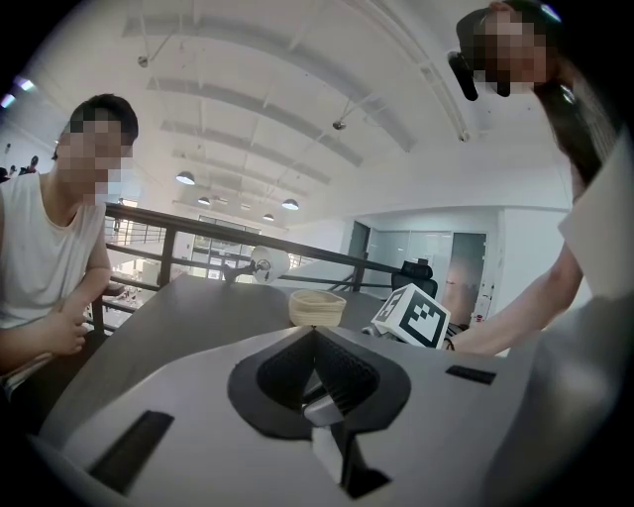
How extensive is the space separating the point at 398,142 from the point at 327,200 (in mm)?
2770

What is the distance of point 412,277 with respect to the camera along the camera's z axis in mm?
1327

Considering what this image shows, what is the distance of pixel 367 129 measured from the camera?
90.22 inches

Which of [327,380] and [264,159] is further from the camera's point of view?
[264,159]

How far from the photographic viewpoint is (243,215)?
5.790 meters

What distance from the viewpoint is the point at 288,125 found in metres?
2.468

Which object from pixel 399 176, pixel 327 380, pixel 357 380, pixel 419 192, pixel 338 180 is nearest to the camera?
pixel 357 380

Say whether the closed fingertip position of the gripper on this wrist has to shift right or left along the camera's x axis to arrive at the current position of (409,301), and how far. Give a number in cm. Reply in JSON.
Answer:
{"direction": "right", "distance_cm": 9.5}

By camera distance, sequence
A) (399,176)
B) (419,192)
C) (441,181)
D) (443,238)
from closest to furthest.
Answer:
(441,181) → (419,192) → (399,176) → (443,238)

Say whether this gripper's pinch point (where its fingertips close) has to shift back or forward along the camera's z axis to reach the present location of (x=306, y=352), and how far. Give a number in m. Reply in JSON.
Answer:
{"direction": "back", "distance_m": 0.019}

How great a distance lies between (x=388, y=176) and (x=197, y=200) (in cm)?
646.1

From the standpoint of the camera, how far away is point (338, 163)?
11.759 feet

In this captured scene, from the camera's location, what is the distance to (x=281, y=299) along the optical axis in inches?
24.35

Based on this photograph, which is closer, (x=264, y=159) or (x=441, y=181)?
(x=441, y=181)

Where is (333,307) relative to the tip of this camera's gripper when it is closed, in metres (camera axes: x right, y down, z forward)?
(0.047, 0.108, 0.323)

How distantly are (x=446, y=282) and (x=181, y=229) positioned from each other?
173.58 inches

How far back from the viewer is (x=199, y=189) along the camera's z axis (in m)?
4.675

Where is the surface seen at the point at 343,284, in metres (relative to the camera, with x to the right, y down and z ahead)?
(0.240, 0.263, 1.253)

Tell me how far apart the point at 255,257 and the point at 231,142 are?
4.131 m

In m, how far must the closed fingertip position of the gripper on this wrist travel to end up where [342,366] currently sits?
0.040

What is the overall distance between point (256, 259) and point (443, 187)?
2.843 meters

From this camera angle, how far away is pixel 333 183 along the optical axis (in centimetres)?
447.8

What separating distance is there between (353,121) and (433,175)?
5.714ft

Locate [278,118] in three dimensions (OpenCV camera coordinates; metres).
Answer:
(-0.726, -2.725, 2.338)

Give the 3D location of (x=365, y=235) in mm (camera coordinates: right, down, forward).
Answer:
(1651, -628, 4788)

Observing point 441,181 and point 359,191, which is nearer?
point 441,181

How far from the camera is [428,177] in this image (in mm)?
2079
